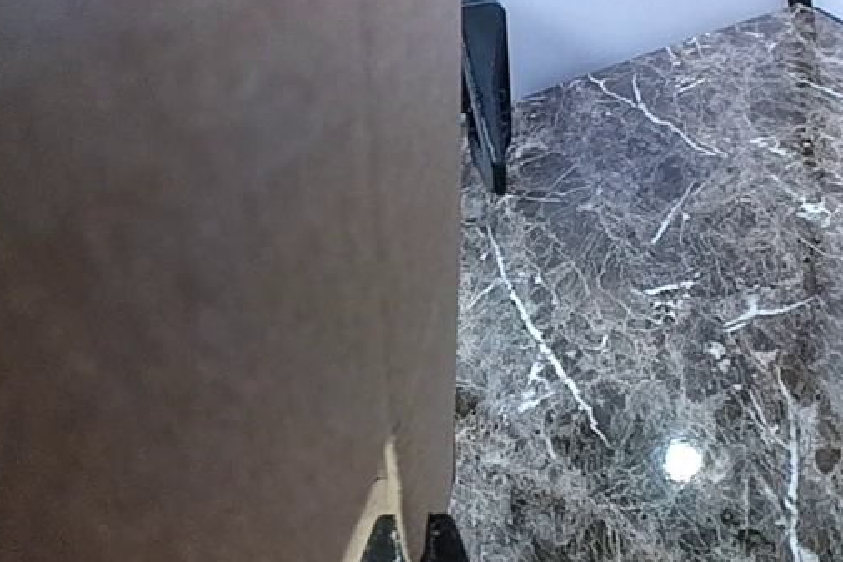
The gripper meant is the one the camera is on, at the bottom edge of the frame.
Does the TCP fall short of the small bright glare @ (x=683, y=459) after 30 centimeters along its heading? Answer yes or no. No.
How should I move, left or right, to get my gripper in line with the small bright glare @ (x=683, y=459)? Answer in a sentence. With the gripper as reference, the small bright glare @ (x=683, y=459) sits to the right.
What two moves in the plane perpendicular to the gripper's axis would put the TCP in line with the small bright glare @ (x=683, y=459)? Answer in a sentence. The in-plane displacement from the gripper axis to the small bright glare @ (x=683, y=459) amounts to 16.0 centimeters right and 15.5 centimeters down.
